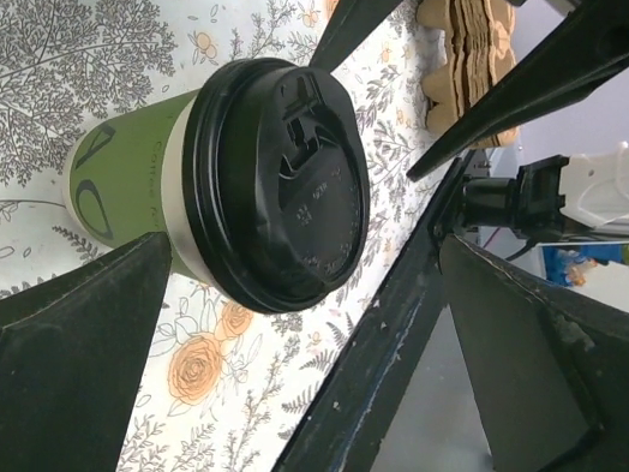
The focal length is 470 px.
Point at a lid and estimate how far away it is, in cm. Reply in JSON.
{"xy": [275, 166], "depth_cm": 13.9}
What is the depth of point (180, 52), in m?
0.265
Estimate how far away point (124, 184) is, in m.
0.163
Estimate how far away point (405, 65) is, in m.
0.481
